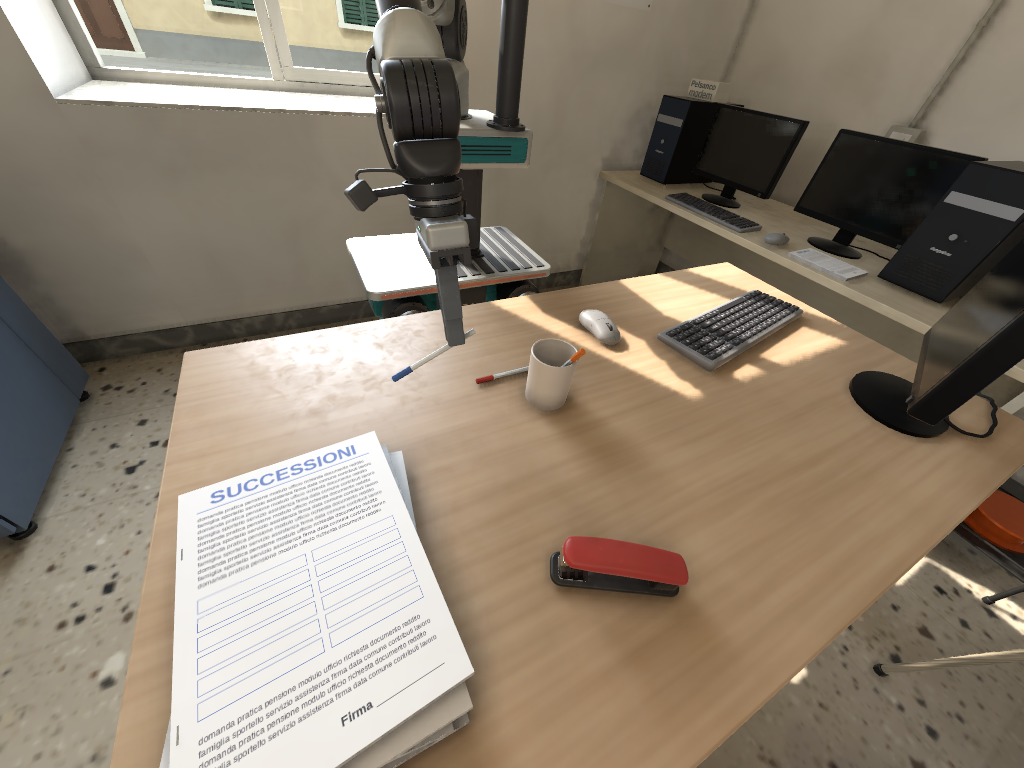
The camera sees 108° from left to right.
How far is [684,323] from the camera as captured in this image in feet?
2.794

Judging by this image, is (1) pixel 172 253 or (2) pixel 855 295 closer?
(2) pixel 855 295

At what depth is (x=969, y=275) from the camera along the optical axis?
1115 millimetres

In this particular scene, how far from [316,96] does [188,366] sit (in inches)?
64.32

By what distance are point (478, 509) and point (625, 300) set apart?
2.198ft

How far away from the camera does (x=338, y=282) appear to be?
184.0 centimetres

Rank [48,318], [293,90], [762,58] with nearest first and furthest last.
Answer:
1. [48,318]
2. [293,90]
3. [762,58]

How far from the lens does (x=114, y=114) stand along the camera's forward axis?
46.66 inches

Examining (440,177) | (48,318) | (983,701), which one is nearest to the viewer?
(440,177)

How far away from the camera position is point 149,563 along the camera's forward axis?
396mm

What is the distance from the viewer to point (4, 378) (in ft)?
3.525

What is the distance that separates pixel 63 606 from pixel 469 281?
1341 millimetres

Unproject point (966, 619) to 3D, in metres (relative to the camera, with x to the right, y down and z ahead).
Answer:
(1.418, 0.735, 1.160)

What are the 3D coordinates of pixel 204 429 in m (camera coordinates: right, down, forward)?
(-0.435, 0.064, 0.526)

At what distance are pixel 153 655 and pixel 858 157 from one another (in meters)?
2.153

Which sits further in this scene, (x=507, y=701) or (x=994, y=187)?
(x=994, y=187)

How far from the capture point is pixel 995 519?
119.4 cm

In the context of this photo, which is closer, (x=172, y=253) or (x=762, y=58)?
(x=172, y=253)

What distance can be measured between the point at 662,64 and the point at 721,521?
2.302m

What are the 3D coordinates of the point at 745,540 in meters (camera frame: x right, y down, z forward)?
(0.305, 0.204, 0.486)

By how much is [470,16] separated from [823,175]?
1491 mm

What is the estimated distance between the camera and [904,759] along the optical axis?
900 mm

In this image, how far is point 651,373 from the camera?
2.378 ft
